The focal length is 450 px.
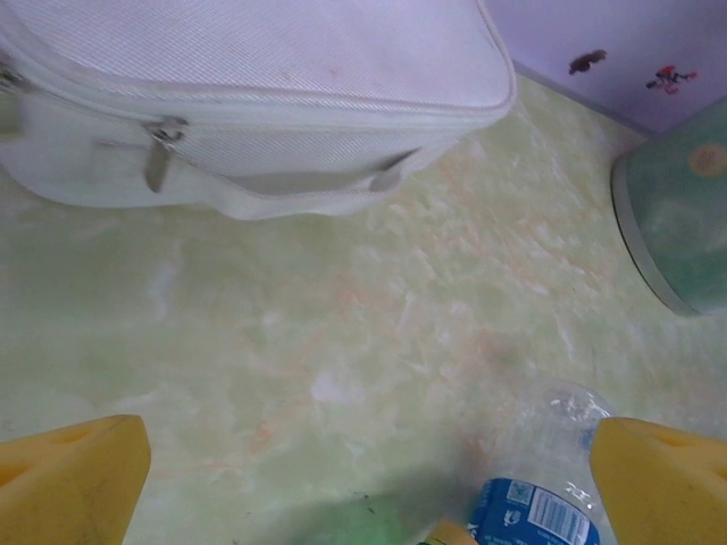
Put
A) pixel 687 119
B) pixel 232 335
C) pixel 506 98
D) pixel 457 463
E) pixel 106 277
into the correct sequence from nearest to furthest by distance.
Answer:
pixel 106 277
pixel 232 335
pixel 506 98
pixel 457 463
pixel 687 119

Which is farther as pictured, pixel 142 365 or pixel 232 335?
pixel 232 335

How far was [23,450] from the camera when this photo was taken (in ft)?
0.24

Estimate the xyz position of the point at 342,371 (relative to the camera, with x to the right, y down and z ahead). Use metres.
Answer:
(-0.012, 0.056, 0.249)

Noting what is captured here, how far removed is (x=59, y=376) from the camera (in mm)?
179

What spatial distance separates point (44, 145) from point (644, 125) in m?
0.73

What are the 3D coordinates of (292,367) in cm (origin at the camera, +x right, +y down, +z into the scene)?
(-3.7, 5.0, 23.4)

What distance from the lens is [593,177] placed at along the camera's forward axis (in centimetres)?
48.6

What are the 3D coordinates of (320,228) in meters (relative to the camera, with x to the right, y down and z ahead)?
(-0.026, -0.026, 0.270)

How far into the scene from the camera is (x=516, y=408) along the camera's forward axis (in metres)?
0.32

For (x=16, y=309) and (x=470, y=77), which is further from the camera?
(x=470, y=77)

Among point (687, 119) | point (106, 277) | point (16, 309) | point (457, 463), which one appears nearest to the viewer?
point (16, 309)

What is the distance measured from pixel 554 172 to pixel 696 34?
0.26 meters

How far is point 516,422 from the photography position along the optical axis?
31.1cm

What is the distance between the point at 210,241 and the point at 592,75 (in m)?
0.52

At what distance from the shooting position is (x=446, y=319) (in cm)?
30.4

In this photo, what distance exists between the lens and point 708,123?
43.3cm

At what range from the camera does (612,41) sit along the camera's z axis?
0.49 meters

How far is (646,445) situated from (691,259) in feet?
1.52

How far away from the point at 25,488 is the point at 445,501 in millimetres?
244

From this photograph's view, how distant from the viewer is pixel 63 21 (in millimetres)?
127

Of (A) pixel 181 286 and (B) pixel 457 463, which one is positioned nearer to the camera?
(A) pixel 181 286

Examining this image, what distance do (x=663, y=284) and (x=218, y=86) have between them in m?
0.50
